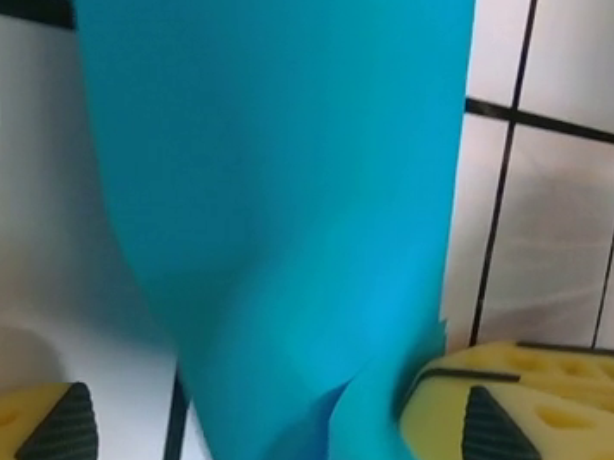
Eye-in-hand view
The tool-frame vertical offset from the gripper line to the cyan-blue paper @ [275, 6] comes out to 4.8 cm up.
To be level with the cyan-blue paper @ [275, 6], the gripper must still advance 3.6 cm.
